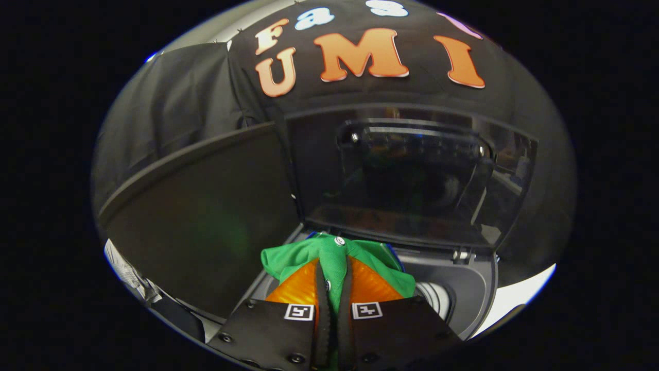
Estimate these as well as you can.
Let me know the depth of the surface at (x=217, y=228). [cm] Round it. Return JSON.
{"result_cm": 19}
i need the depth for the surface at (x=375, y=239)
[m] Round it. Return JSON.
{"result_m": 0.29}
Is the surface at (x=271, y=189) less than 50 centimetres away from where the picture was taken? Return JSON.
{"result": true}
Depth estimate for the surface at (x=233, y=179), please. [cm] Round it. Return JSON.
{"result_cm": 21}
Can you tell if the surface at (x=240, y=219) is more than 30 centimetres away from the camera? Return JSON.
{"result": false}
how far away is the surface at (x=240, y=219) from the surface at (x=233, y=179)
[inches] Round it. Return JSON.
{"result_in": 3}
